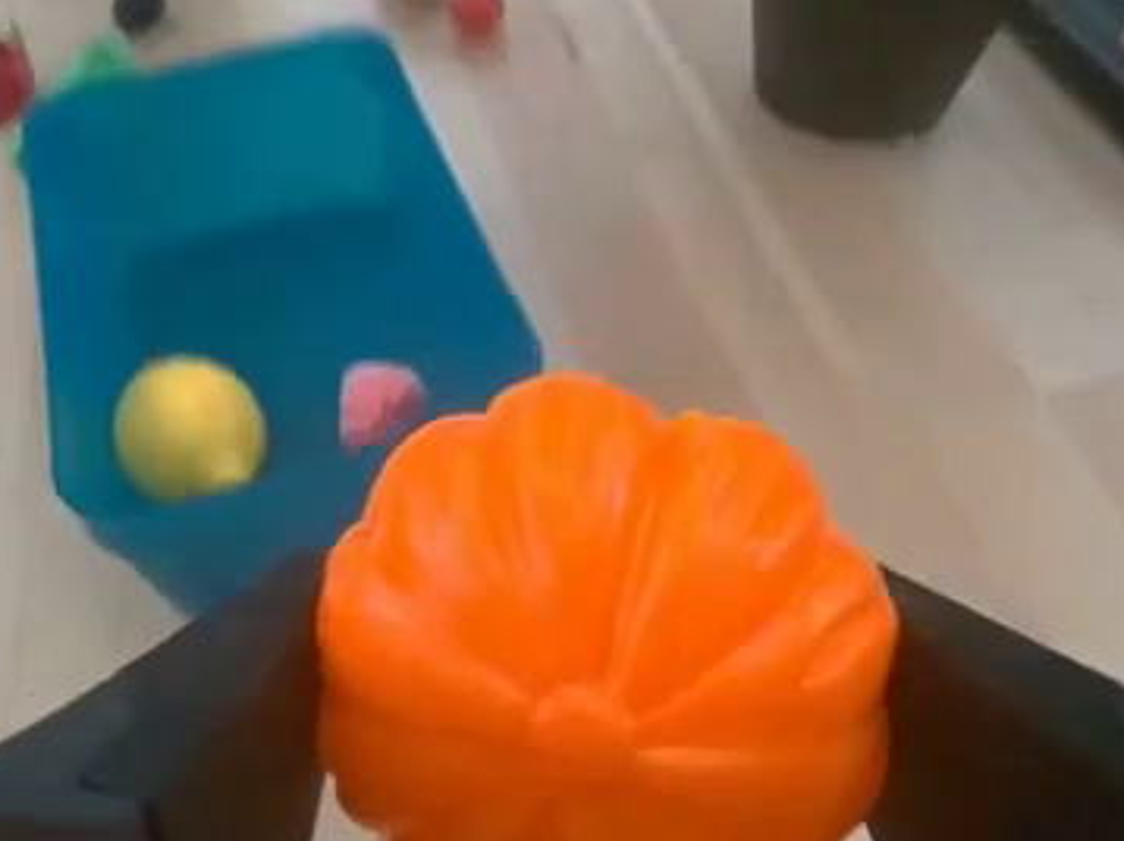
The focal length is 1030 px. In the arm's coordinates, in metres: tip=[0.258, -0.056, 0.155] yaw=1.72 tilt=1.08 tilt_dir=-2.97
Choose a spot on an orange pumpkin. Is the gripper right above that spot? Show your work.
Orange pumpkin: at (607, 619)
Going straight down, the gripper lands at: (579, 630)
Offset right in the image ≈ 0.001 m
Offset up in the image ≈ -0.012 m
Image right, in the arm's axes = (cos(yaw), sin(yaw)) = (cos(1.72), sin(1.72)) = (-0.149, 0.989)
Image up, in the arm's axes = (-sin(yaw), cos(yaw)) = (-0.989, -0.149)
Move = offset right × image right + offset up × image up = 0.001 × (-0.149, 0.989) + (-0.012) × (-0.989, -0.149) = (0.012, 0.003) m
New position = tip + move = (0.258, -0.056) + (0.012, 0.003) = (0.270, -0.053) m
Distance to move = √(0.012² + 0.003²) = 0.012 m
Lined up (within 0.02 m)? 0.012 < 0.02, so yes
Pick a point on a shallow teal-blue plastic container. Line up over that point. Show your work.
Shallow teal-blue plastic container: at (259, 240)
Going straight down, the gripper lands at: (579, 630)
Offset right in the image ≈ -0.104 m
Offset up in the image ≈ 0.266 m
Image right, in the arm's axes = (cos(yaw), sin(yaw)) = (cos(1.72), sin(1.72)) = (-0.149, 0.989)
Image up, in the arm's axes = (-sin(yaw), cos(yaw)) = (-0.989, -0.149)
Move = offset right × image right + offset up × image up = -0.104 × (-0.149, 0.989) + 0.266 × (-0.989, -0.149) = (-0.248, -0.142) m
New position = tip + move = (0.258, -0.056) + (-0.248, -0.142) = (0.010, -0.198) m
Distance to move = √((-0.248)² + (-0.142)²) = 0.286 m
Lined up before moving (within 0.02 m)? 0.286 ≥ 0.02, so no
